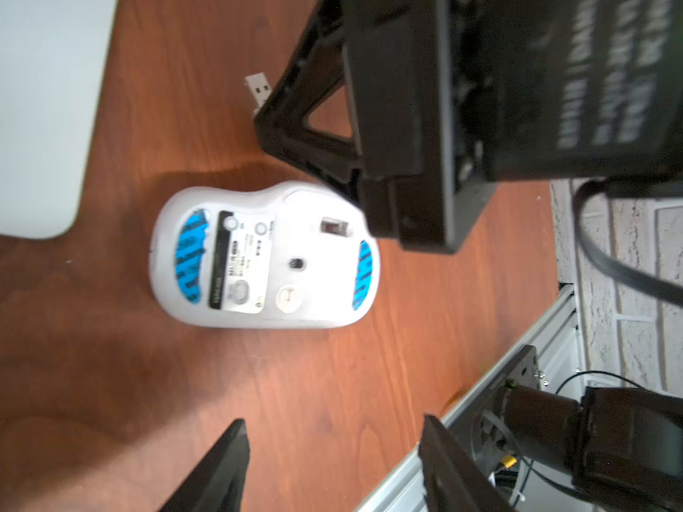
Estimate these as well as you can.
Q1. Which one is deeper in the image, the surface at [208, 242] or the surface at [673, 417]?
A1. The surface at [673, 417].

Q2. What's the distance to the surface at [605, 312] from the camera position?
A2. 46.9 cm from the camera.

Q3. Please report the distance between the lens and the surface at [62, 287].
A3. Roughly 10.5 cm from the viewpoint.

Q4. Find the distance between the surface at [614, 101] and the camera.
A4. I'd say 5.4 cm.

